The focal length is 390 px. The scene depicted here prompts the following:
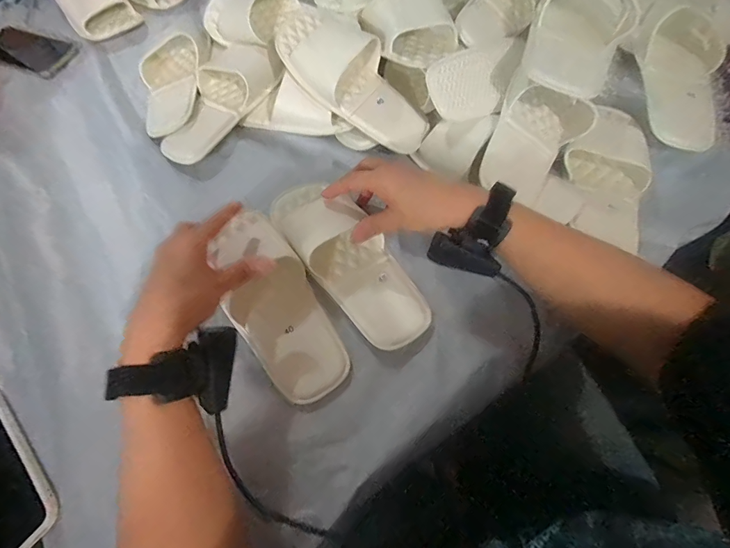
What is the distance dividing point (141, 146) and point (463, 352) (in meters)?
0.50

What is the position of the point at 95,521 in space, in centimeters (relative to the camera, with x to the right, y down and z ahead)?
(-24.5, 22.4, 35.7)

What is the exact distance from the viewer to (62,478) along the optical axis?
1.199 feet

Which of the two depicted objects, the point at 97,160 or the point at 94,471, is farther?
the point at 97,160

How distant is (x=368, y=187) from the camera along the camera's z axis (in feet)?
1.31

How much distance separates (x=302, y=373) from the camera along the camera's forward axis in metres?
0.39

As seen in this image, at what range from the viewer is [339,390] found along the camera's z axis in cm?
39.8

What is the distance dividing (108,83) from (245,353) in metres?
0.48

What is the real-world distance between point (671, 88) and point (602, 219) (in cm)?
22.7

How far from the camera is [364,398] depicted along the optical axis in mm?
396

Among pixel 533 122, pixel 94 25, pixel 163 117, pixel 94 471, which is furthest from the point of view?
pixel 94 25

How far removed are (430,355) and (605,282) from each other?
6.73 inches

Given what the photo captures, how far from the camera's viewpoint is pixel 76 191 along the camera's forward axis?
502mm

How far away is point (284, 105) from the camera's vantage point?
1.640ft

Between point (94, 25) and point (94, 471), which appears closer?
point (94, 471)

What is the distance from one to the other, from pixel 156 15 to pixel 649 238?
2.747 ft

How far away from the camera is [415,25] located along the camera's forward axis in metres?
0.52

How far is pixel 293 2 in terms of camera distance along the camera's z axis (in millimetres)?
544

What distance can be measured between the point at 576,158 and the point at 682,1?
292 mm

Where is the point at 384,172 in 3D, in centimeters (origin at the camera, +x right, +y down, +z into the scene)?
(2.0, -10.2, 39.2)

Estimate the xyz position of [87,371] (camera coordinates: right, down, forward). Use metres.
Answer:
(-0.296, 0.104, 0.412)

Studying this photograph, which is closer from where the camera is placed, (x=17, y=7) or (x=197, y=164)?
(x=197, y=164)

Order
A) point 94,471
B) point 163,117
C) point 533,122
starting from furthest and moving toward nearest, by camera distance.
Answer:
point 163,117, point 533,122, point 94,471
